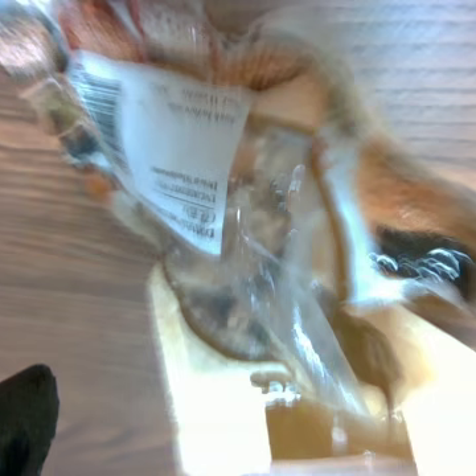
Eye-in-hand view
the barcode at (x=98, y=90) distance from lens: 0.16 m
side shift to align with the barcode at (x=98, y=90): left 0.06 m
